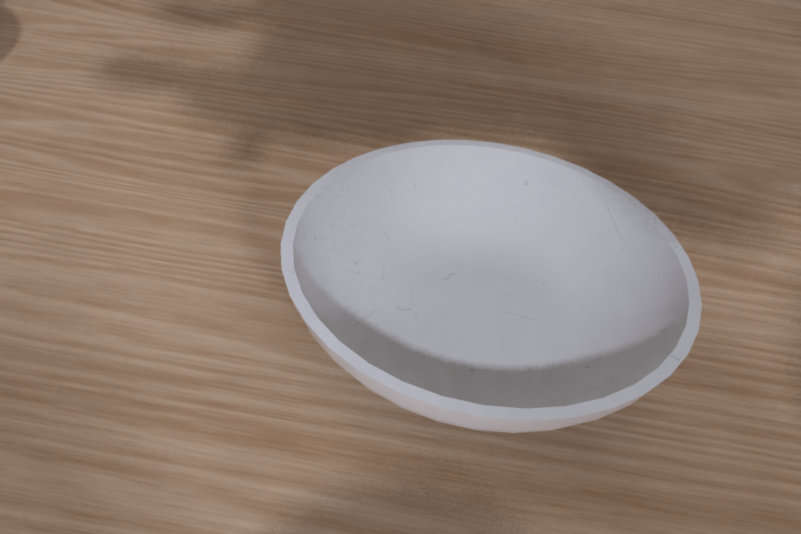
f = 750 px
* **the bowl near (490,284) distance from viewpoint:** 21.7 cm
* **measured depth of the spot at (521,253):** 22.7 cm
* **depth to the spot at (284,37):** 33.6 cm
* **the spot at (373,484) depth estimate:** 16.9 cm
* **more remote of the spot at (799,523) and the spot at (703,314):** the spot at (703,314)
